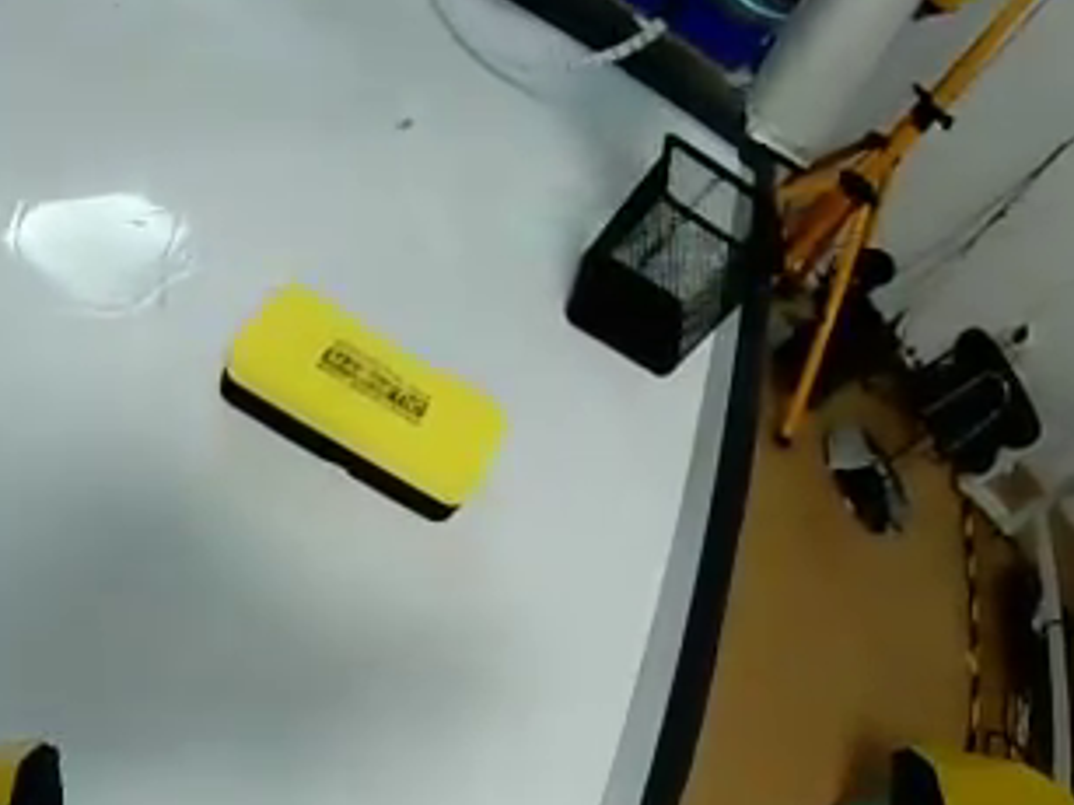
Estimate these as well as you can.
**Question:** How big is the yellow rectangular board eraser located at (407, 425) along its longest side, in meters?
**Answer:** 0.109 meters.

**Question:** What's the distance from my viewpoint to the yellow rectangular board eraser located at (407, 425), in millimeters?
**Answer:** 280 millimeters.

